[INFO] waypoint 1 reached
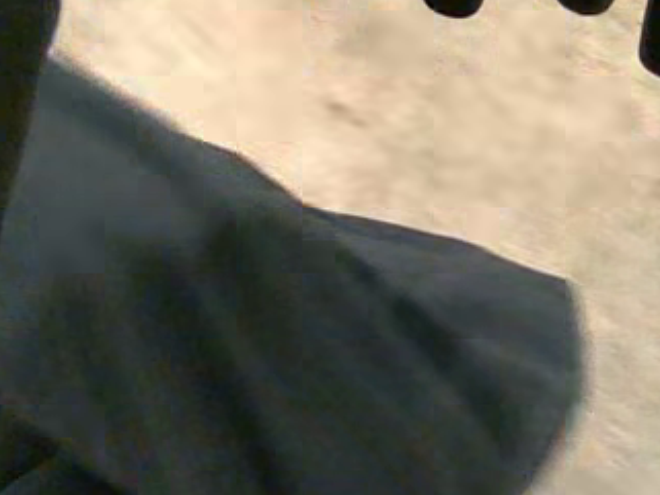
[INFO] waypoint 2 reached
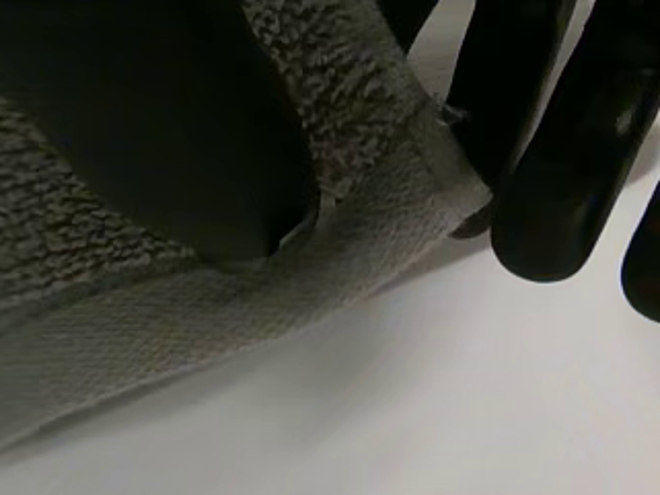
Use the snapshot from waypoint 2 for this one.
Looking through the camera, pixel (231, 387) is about 206 mm away.
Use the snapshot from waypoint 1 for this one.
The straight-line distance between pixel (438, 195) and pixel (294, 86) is 131 mm.
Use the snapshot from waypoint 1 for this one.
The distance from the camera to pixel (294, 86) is 595 mm.
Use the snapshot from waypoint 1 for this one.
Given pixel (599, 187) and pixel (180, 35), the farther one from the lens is pixel (180, 35).
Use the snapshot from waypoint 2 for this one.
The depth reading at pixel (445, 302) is 251 mm.
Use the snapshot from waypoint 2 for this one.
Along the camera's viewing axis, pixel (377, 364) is 231 mm out.
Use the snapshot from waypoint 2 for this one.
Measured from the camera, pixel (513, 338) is 263 mm away.
